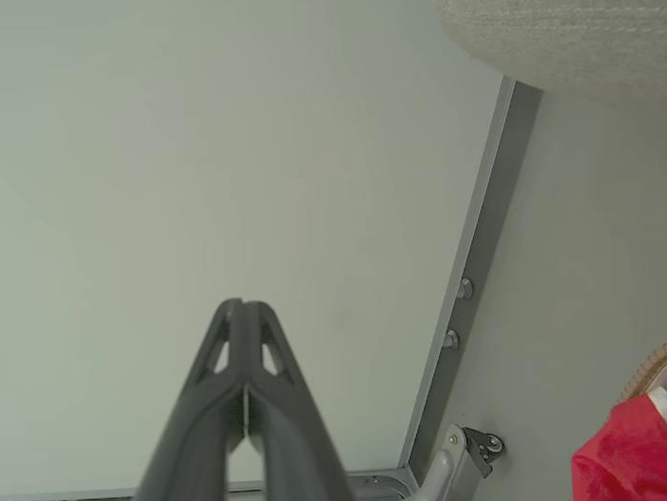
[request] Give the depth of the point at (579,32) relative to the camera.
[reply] The camera is 24 cm from the point at (579,32).
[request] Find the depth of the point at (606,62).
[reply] It's roughly 24 cm from the lens.
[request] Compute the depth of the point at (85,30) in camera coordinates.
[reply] Depth: 51 cm.
